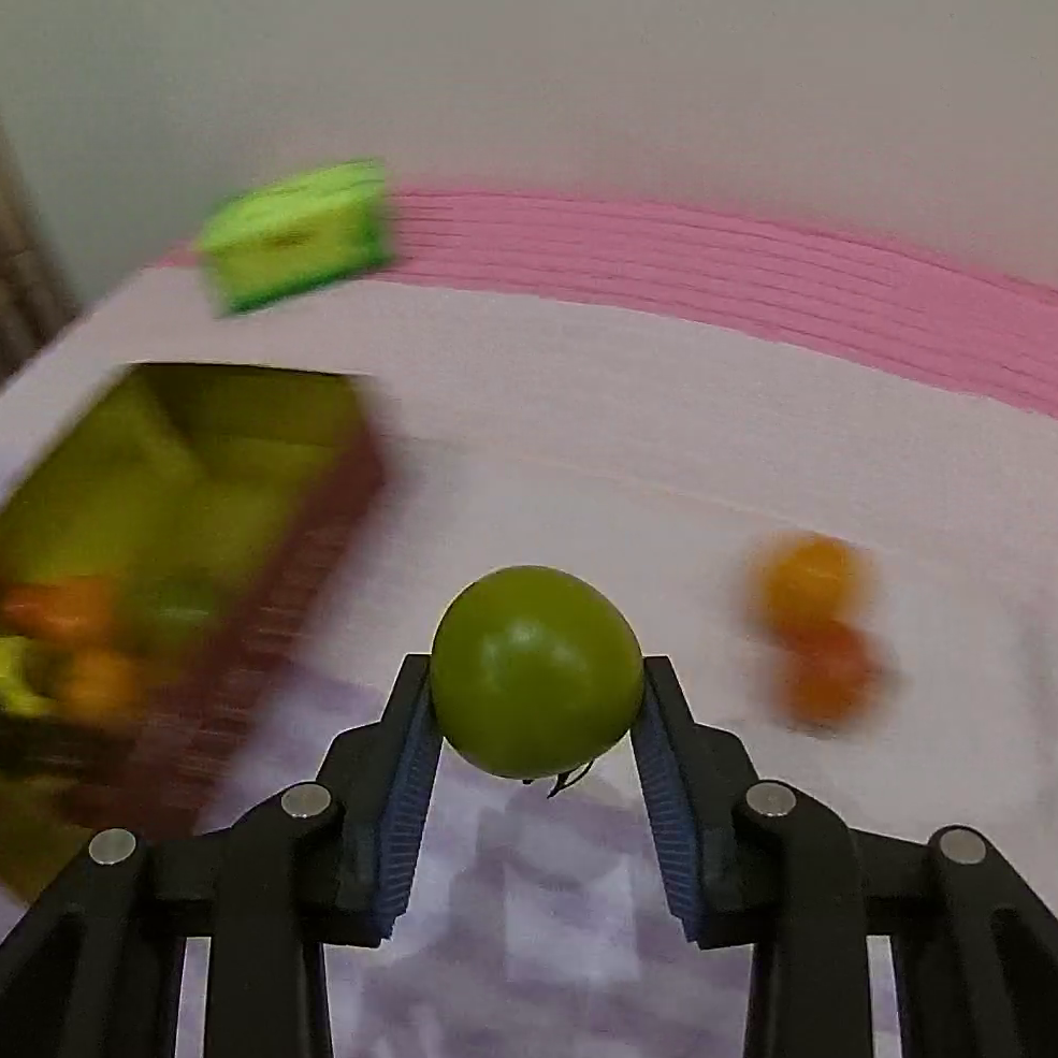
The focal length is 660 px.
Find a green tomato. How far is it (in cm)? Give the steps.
Position in the image: (536, 658)
Endpoints: (430, 672), (642, 672)
Apparent size = 642 - 430 = 212 px
Actual size ≈ 3.5 cm
Depth = focal length * actual size / apparent size = 660 * 3.5 / 212 = 10.9 cm
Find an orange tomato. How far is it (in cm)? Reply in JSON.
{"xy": [810, 581], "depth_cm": 19.4}
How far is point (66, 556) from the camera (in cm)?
28.0
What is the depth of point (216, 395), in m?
0.301
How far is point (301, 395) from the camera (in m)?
0.278
